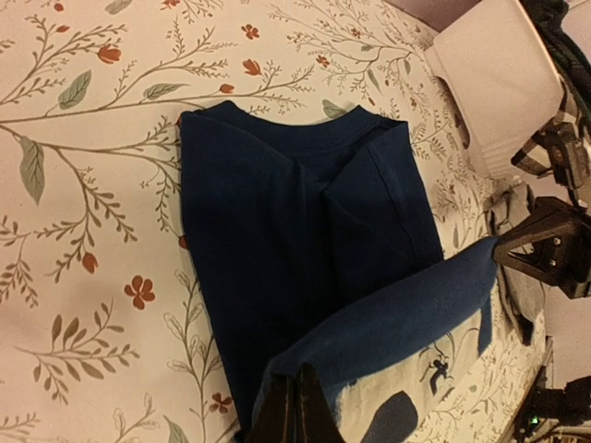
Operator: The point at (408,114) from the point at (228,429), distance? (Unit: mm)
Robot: about 341mm
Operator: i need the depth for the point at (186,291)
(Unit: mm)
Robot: about 164mm
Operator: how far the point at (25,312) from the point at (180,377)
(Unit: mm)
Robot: about 91mm
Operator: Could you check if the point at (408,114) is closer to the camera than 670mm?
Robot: yes
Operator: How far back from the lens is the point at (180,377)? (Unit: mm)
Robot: about 150mm
